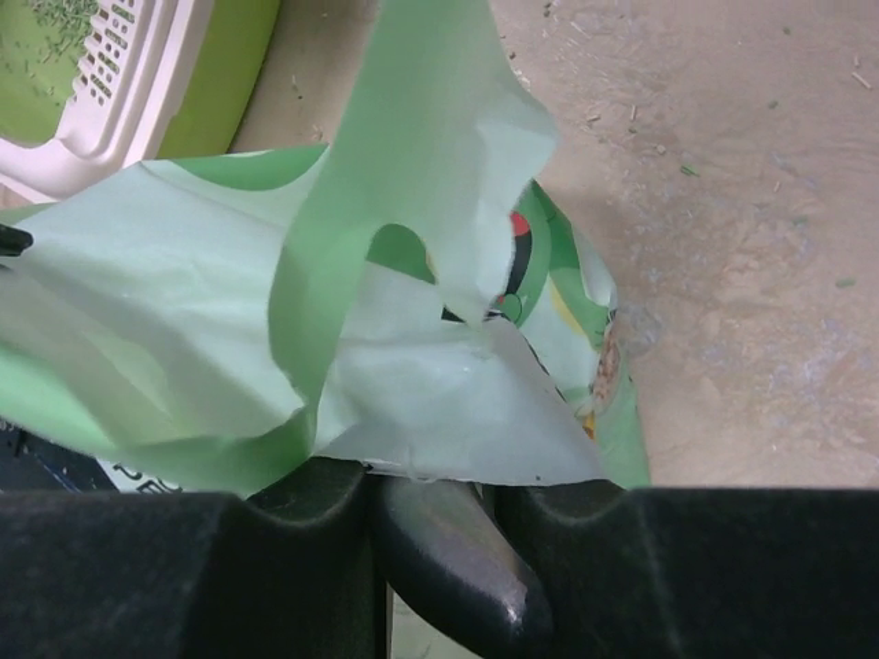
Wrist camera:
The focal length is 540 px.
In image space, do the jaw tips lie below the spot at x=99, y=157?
Yes

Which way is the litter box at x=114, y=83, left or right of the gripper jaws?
Left

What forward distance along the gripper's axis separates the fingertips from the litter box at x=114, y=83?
~19.8 cm

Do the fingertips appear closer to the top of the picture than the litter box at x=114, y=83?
No

